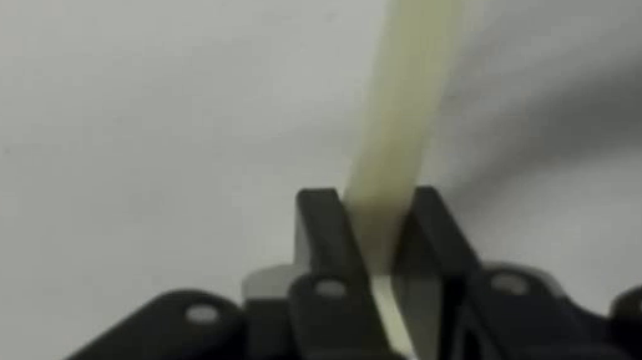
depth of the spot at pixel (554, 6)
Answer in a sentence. The spot at pixel (554, 6) has a depth from the camera of 18.9cm.
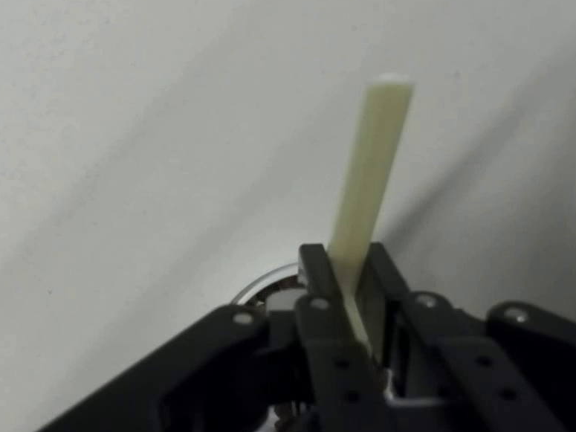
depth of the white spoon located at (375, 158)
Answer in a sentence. The white spoon located at (375, 158) has a depth from the camera of 14.5cm.
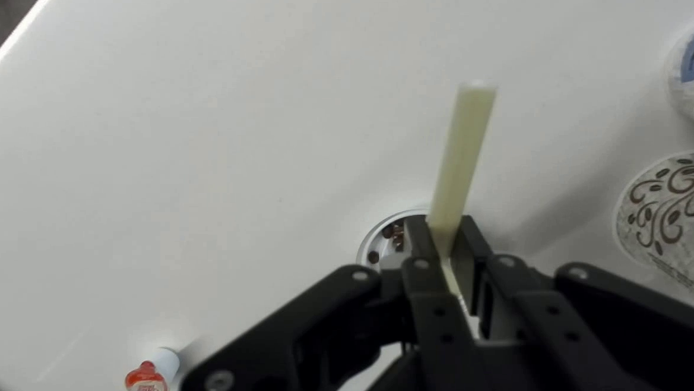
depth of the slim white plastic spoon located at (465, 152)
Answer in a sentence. The slim white plastic spoon located at (465, 152) has a depth from the camera of 14.5cm.
